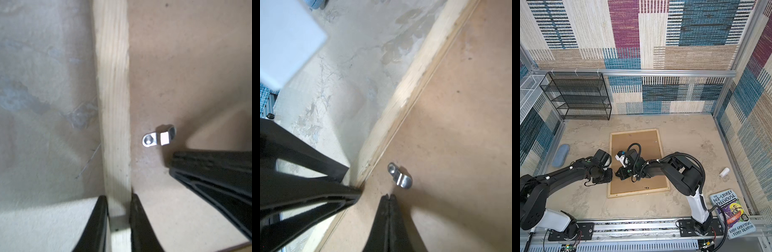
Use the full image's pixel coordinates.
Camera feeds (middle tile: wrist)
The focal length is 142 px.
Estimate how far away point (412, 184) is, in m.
0.092
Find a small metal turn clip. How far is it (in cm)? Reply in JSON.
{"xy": [399, 176], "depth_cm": 9.8}
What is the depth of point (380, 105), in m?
0.138
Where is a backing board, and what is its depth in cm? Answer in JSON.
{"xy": [505, 109], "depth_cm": 6.9}
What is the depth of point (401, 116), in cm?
10.2
